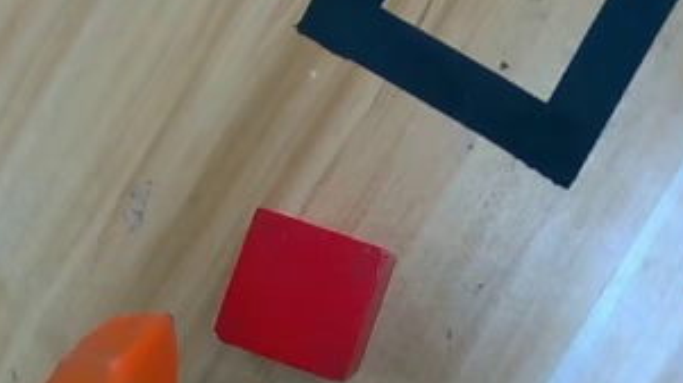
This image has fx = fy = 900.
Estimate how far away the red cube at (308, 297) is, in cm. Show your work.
True span ≈ 4.3 cm
Opposite edges: (233, 271), (375, 320)
Apparent span = √((375 − 233)² + (320 − 271)²) = 150 px
Distance from the camera = focal length × true span ÷ apparent span = 900 × 4.3 ÷ 150 = 25.8 cm
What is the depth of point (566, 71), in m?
0.29
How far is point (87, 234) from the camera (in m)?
0.30
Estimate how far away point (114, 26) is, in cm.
29.9
